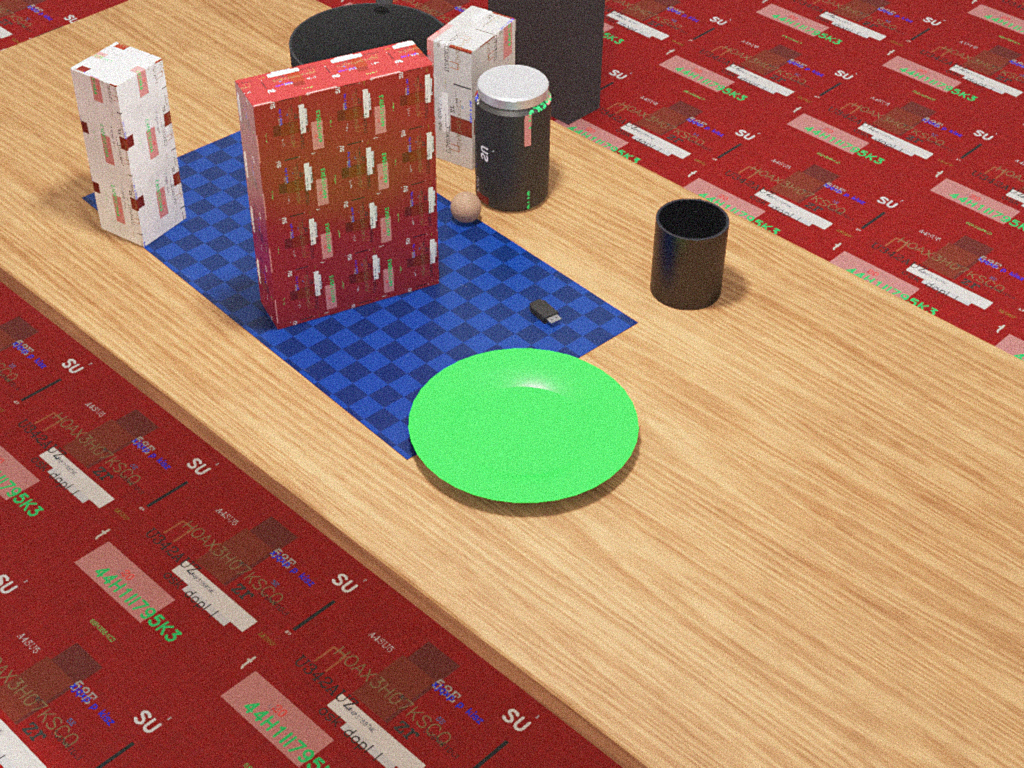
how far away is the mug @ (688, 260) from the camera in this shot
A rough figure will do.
168 centimeters
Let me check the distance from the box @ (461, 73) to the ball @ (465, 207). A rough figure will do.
17 centimeters
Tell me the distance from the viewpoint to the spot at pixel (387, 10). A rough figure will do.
202 centimeters
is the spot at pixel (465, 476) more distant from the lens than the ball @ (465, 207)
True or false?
false
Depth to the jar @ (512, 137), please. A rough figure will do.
179 centimeters
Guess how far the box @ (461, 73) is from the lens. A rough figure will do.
186 centimeters
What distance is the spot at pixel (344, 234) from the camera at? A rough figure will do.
165 centimeters
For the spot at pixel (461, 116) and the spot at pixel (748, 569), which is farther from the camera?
the spot at pixel (461, 116)
